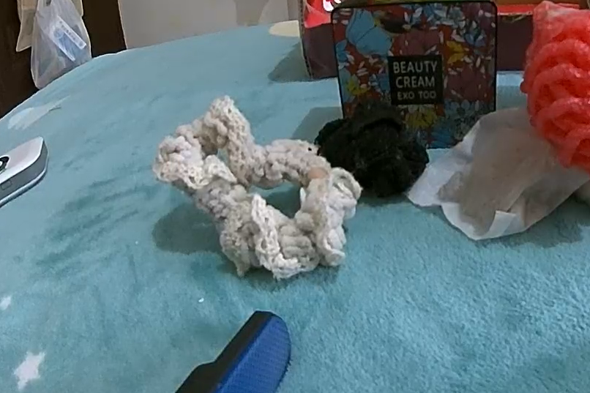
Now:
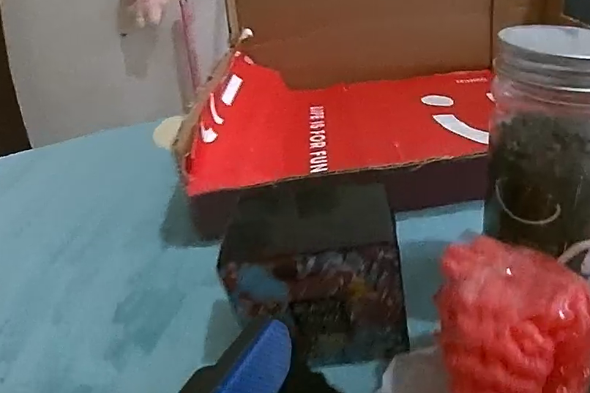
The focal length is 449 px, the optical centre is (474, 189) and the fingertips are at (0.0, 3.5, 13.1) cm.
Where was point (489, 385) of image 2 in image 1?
[567, 83]
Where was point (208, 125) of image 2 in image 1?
out of view
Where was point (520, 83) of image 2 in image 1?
out of view
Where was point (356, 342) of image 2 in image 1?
[444, 117]
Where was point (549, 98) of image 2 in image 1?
out of view
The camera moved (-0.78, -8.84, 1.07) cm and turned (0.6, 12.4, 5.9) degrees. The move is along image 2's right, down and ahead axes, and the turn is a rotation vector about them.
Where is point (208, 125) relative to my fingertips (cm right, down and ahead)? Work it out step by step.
Match in image 1: out of view, so can't triangulate
Depth by eye ≈ 28.8 cm
Right of the camera ≈ -19.7 cm
Down from the camera ≈ -4.8 cm
Offset = (right, down, depth) − fingertips = (-19.7, -4.8, 28.8) − (0.0, 3.5, 13.1) = (-19.7, -8.3, 15.7) cm
If I closed now, would that point be between the fingertips? no
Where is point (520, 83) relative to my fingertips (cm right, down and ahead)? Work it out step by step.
Match in image 1: out of view, so can't triangulate
Depth by eye ≈ 15.8 cm
Right of the camera = (x − centre x) × depth / focal length = (520 − 474) × 15.8 / 449 = 1.6 cm
Down from the camera = (y − centre y) × depth / focal length = (83 − 189) × 15.8 / 449 = -3.7 cm
Offset = (right, down, depth) − fingertips = (1.6, -3.7, 15.8) − (0.0, 3.5, 13.1) = (1.6, -7.2, 2.7) cm
If I closed now, would that point be between the fingertips? no
